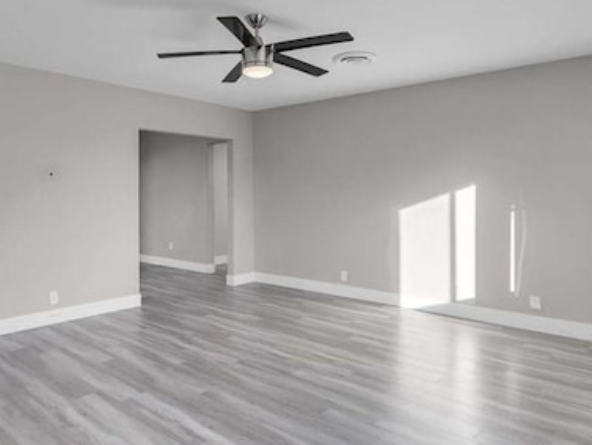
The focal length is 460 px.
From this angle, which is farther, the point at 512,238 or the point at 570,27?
the point at 512,238

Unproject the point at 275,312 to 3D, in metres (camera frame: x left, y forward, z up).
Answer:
(0.25, 5.33, -1.02)

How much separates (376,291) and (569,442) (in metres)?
3.26

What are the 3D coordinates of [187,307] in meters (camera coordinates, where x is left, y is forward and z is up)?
(1.32, 5.49, -1.01)

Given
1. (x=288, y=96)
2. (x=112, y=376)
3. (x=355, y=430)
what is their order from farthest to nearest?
(x=288, y=96), (x=112, y=376), (x=355, y=430)

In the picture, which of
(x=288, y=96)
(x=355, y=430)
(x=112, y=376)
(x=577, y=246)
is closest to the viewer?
(x=355, y=430)

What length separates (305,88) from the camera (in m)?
5.48

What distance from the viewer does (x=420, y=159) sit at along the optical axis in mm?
5416

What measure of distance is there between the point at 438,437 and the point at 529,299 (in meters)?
2.62

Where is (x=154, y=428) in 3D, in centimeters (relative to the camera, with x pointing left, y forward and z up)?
(83, 266, -118)

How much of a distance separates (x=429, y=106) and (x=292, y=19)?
2.57 m

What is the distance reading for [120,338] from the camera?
167 inches

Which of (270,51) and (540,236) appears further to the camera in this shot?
(540,236)

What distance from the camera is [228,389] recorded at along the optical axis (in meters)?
3.23

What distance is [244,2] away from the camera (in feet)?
9.63

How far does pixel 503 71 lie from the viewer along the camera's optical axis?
15.8 feet

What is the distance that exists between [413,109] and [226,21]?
3324 millimetres

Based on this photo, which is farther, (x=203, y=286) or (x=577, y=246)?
(x=203, y=286)

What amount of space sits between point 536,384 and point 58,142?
15.8 ft

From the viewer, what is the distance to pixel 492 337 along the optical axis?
4.50 m

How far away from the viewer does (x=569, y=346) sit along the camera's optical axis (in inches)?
169

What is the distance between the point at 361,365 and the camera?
373cm

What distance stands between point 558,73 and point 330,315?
332 centimetres
